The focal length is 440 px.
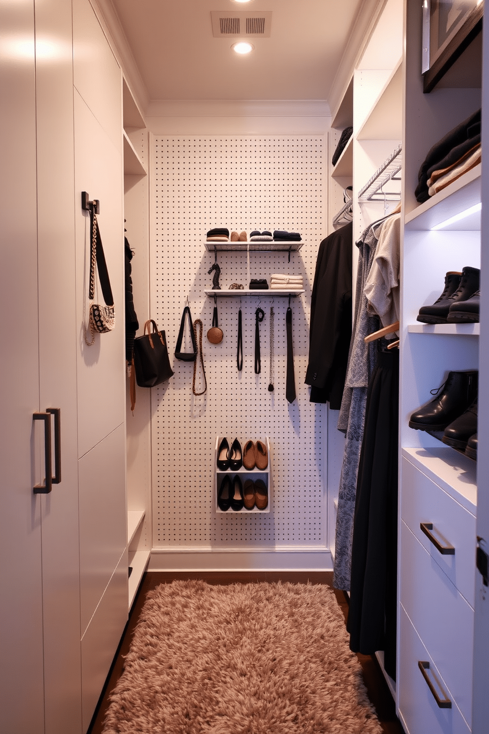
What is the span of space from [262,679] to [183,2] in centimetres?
295

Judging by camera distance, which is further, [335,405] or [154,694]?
[335,405]

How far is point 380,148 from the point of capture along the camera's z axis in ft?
7.21

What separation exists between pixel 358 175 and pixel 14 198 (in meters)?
1.71

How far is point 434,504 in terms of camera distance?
4.13 feet

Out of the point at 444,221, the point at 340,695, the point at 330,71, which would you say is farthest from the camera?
the point at 330,71

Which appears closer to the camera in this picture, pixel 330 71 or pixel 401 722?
pixel 401 722

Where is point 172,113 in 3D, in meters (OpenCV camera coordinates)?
(-0.46, -1.61, 2.80)

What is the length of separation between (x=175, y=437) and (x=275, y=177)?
1812 millimetres

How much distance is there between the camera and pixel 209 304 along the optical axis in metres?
2.88

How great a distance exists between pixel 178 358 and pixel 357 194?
143 cm

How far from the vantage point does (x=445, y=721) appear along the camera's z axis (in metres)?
1.16

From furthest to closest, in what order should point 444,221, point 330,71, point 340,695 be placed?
point 330,71, point 340,695, point 444,221

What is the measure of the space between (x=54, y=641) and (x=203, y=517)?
1.68 metres

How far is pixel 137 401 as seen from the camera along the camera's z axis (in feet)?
9.46

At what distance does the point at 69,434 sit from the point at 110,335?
0.61 m

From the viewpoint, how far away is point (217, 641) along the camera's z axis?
7.01ft

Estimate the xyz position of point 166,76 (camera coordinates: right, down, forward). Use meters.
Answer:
(-0.45, -1.66, 2.51)

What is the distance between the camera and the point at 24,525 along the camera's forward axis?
3.61 ft

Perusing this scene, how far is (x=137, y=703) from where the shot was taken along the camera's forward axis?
69.1 inches

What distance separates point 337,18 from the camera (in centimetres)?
204

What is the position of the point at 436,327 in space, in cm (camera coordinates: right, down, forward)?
(57, -12, 130)

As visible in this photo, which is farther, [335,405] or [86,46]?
[335,405]
